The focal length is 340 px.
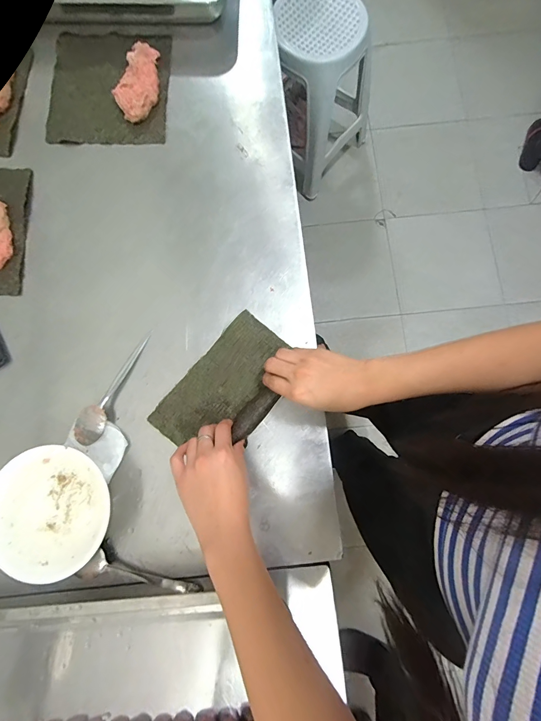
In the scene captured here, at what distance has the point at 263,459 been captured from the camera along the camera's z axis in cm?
44.7

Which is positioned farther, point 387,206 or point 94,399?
point 387,206

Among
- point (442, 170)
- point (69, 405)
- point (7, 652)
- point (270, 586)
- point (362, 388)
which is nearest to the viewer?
point (270, 586)

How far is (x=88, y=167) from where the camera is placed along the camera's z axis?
1.679 feet

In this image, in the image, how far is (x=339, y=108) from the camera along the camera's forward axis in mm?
1299

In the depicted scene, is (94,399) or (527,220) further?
(527,220)

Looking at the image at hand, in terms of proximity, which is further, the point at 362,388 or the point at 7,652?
the point at 7,652

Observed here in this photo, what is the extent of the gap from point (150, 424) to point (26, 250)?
0.312m

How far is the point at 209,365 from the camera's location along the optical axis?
0.458 m

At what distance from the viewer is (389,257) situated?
1.316m

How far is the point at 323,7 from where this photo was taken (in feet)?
3.101

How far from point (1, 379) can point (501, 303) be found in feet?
4.979

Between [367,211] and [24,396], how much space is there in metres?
1.355

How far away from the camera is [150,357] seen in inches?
18.54

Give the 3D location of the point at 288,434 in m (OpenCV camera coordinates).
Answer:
(0.024, 0.096, 0.450)

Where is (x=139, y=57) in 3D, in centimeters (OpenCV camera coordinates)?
(-19.4, -45.1, 51.1)

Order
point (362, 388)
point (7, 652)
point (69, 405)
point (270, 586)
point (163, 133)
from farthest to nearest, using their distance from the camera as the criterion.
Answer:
point (7, 652), point (163, 133), point (69, 405), point (362, 388), point (270, 586)

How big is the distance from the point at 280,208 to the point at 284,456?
13.87 inches

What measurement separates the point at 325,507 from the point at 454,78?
1853 mm

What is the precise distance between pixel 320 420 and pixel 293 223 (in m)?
0.284

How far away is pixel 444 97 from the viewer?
1.505 m

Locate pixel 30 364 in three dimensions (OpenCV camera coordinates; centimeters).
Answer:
(-33.1, 0.6, 47.3)

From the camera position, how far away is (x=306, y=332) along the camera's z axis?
470mm
